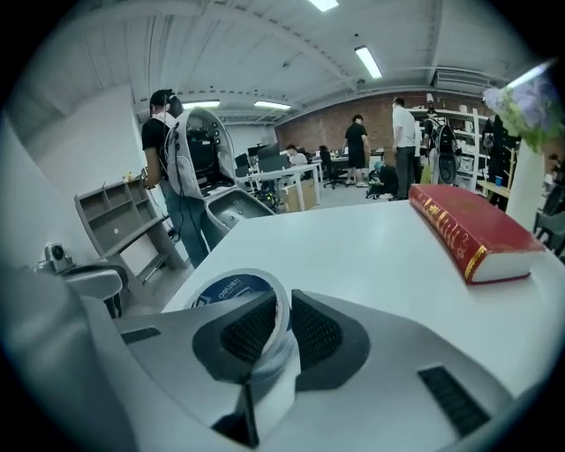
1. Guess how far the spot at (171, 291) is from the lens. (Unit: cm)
115.5 cm
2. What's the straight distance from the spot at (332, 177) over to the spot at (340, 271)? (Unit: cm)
359.8 cm
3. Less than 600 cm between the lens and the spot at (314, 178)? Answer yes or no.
Yes
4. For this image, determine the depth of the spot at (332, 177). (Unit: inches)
129.0 in
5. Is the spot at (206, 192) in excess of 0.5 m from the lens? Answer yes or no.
Yes
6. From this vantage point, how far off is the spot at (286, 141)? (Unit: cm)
484.4 cm
